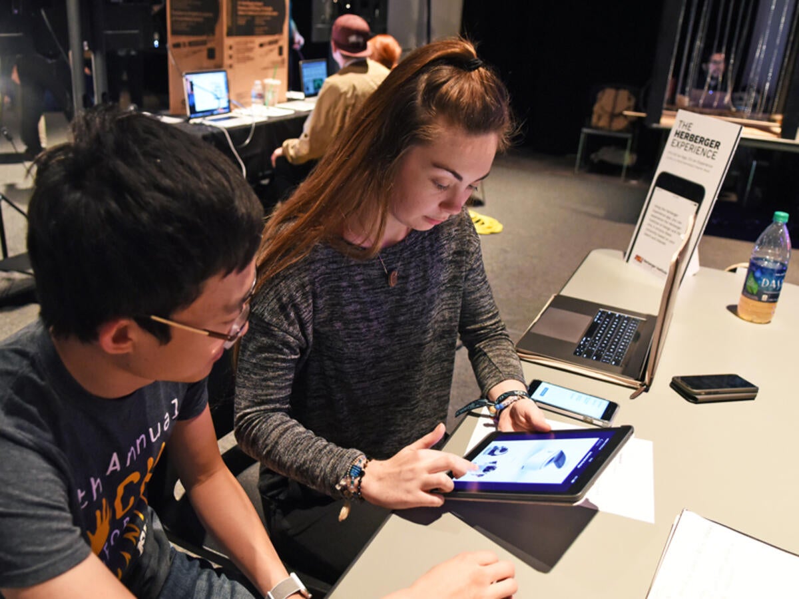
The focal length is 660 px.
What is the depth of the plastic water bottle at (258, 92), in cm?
477.0
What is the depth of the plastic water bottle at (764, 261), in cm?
167.8
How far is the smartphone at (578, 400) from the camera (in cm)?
125.8
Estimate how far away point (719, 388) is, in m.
1.34
